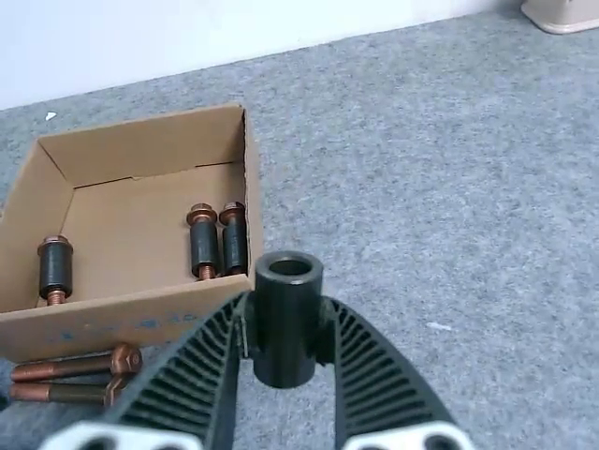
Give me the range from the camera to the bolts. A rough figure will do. 9 inches
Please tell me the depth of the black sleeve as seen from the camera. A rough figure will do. 4 inches
